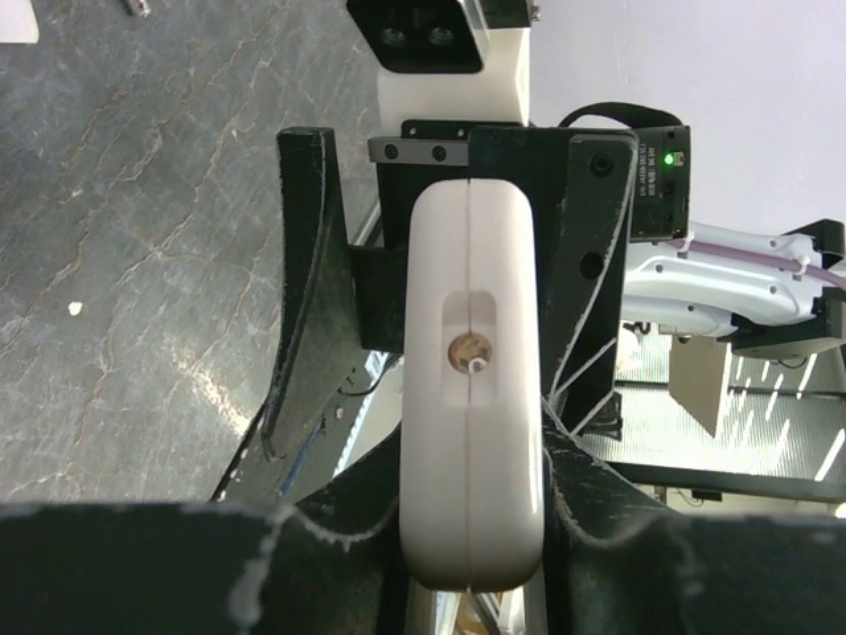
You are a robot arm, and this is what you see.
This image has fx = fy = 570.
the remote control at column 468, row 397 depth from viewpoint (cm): 6.7
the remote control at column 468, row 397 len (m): 0.051
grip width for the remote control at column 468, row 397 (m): 0.016
